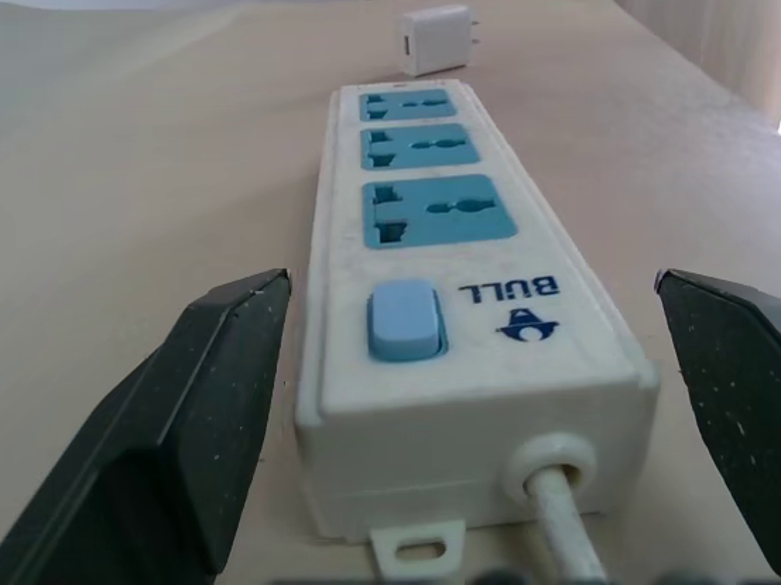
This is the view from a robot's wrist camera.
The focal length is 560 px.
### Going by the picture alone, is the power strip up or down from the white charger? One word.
down

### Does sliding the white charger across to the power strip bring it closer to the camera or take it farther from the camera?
closer

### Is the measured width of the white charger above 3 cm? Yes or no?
yes

